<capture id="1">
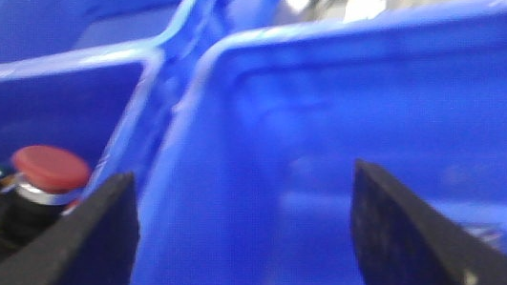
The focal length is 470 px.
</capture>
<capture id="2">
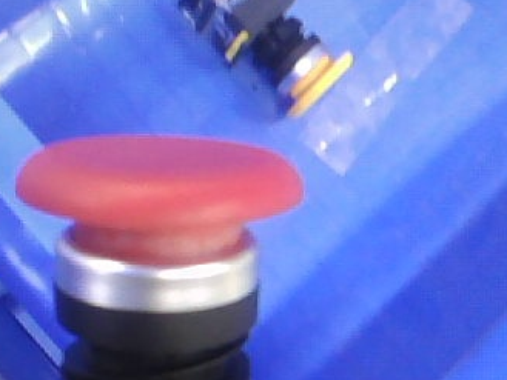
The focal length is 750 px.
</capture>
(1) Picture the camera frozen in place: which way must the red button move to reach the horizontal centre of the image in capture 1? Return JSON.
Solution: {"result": "right"}
